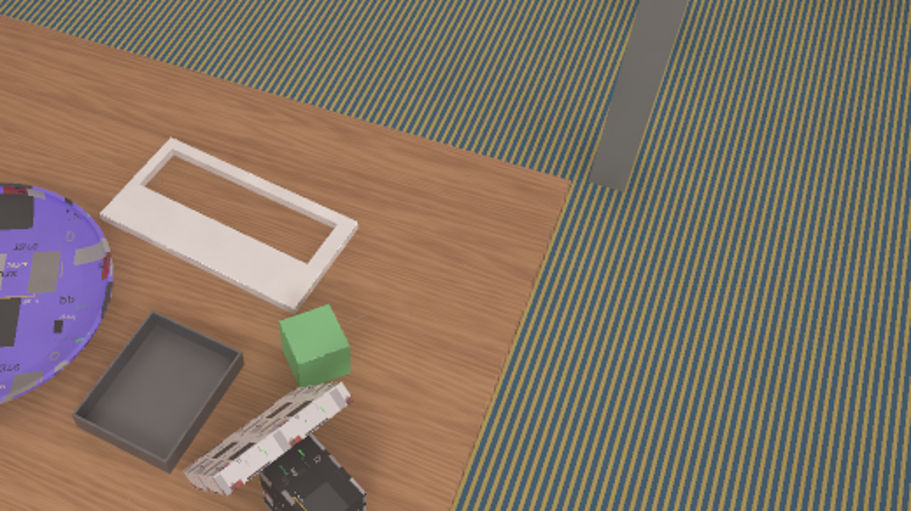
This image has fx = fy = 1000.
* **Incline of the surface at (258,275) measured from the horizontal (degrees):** 0
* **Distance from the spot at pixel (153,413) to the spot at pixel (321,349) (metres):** 0.153
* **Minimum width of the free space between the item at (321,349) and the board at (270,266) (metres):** 0.030
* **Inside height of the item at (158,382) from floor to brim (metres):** 0.019
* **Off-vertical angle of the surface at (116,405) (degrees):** 90
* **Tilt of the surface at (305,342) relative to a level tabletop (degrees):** 0
